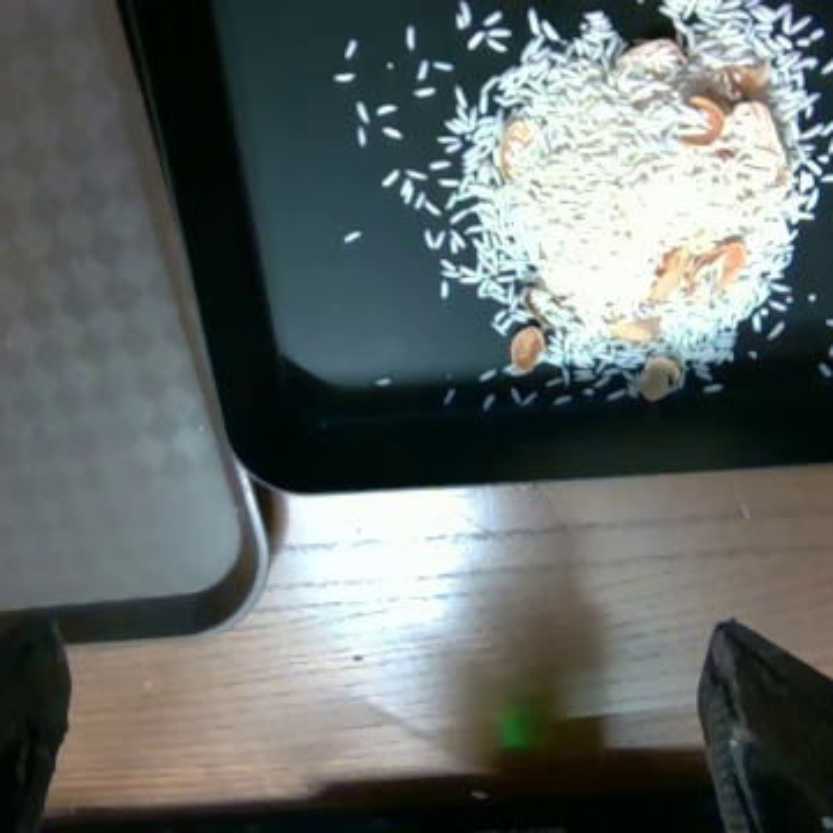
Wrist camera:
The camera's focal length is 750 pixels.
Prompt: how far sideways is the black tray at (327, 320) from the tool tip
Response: I'd say 1.8 centimetres left.

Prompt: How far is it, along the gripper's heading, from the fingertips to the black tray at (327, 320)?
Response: The black tray at (327, 320): 18.4 centimetres.

